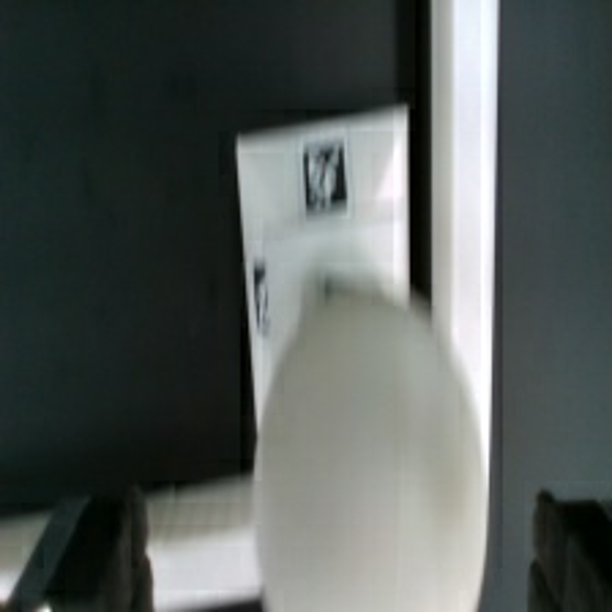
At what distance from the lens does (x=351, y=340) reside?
104 millimetres

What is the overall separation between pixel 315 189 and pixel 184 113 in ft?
0.232

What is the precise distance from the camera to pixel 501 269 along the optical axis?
9.43 inches

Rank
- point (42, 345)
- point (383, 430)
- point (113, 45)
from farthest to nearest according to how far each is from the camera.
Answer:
point (42, 345)
point (113, 45)
point (383, 430)

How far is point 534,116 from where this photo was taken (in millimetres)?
227

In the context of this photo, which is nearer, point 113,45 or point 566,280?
point 113,45

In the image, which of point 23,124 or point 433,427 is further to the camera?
point 23,124

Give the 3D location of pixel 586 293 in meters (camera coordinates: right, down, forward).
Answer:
(0.156, -0.002, 0.245)

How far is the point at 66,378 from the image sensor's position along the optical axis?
0.235m

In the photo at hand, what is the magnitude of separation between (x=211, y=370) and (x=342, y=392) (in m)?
0.151

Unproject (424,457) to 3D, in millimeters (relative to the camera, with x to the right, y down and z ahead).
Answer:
(26, 20, 99)

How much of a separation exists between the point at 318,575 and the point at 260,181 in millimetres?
134

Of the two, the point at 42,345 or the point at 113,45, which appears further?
the point at 42,345

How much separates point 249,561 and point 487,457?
129mm

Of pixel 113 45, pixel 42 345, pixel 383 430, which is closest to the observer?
pixel 383 430

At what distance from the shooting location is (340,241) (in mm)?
168

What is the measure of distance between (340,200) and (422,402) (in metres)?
0.113

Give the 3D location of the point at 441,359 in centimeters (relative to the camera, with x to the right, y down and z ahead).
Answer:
(3.2, 0.8, 10.4)

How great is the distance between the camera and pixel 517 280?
241mm

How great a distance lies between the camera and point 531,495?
0.863 ft

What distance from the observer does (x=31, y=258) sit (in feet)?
0.736

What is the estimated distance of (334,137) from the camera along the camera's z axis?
0.211m
